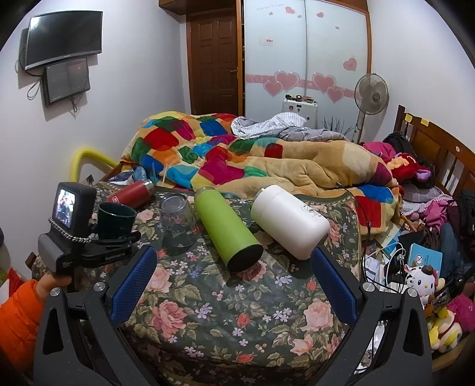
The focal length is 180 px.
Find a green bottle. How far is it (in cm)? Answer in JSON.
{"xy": [240, 249], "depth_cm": 25.2}
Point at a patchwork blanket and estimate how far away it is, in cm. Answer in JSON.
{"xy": [196, 152], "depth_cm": 86.4}
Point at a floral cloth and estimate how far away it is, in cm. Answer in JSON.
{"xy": [202, 323], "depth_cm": 22.0}
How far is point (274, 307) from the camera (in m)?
0.235
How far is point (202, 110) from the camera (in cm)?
269.4
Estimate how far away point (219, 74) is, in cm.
228.1
